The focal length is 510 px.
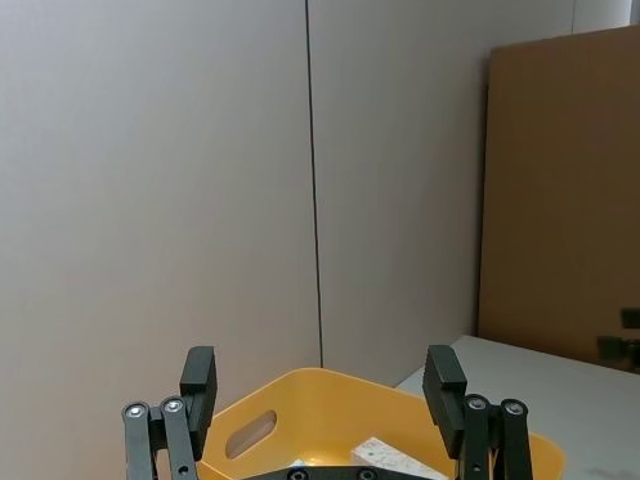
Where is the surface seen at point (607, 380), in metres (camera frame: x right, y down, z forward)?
(0.442, 0.216, 0.777)

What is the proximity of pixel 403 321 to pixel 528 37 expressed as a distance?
633mm

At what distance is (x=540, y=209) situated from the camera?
85.3 centimetres

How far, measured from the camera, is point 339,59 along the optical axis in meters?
0.585

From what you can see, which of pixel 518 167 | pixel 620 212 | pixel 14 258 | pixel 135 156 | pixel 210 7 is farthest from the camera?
pixel 518 167

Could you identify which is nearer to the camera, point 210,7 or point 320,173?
point 210,7

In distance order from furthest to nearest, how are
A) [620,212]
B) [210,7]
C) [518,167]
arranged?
[518,167]
[620,212]
[210,7]

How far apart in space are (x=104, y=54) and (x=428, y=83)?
0.489 m

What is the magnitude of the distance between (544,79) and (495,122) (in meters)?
0.099

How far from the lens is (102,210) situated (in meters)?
0.386

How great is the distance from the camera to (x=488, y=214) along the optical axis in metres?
0.913

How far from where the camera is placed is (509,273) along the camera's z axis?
2.975ft

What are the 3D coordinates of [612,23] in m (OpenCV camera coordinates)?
(0.851, -0.629, 1.525)

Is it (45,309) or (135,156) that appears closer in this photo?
(45,309)

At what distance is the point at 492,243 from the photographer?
0.919m

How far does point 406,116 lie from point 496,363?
43.5 cm

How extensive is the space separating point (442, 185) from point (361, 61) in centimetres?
27.5

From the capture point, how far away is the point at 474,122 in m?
0.872

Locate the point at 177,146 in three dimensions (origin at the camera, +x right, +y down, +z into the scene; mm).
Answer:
(-122, -80, 432)

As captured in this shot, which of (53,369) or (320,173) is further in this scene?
(320,173)

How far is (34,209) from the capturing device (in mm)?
347

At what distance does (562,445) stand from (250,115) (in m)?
0.544

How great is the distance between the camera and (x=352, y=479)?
0.435 feet
